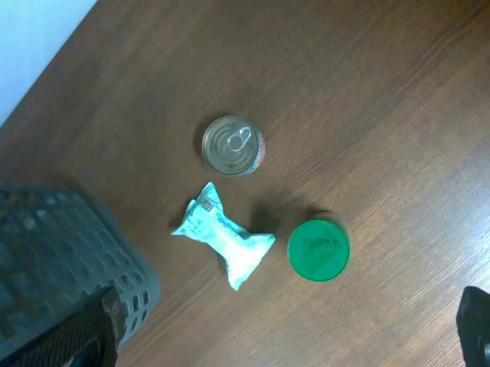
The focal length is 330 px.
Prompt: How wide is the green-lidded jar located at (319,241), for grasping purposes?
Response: 6.6cm

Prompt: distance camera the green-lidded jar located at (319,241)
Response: 34.6cm

